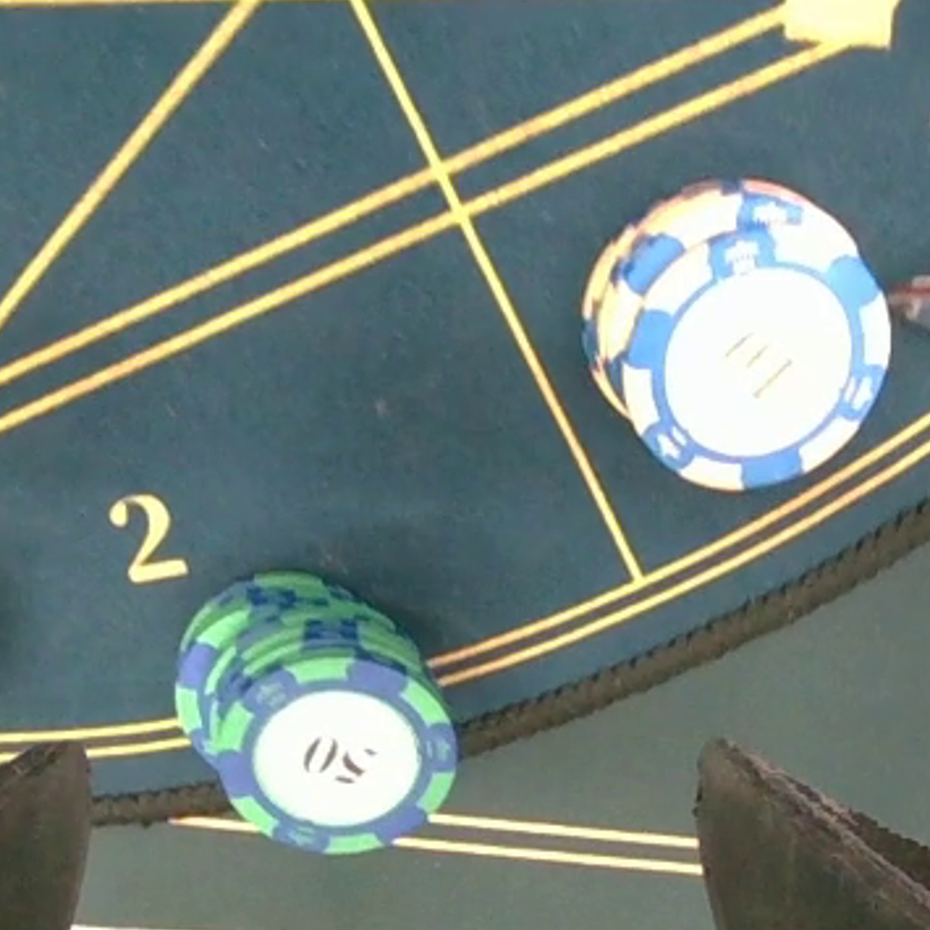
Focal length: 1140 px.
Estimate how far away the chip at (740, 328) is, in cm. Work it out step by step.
Real size ≈ 4.4 cm
Opposite edges: (678, 218), (817, 465)
Size in pixels = √((817 - 678)² + (465 - 218)²) = 283 px
Depth = focal length × real size / size in pixels = 1140 × 4.4 / 283 = 17.7 cm
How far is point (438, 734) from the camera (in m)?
0.19
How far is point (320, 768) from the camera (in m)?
0.19
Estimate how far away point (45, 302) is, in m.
0.18
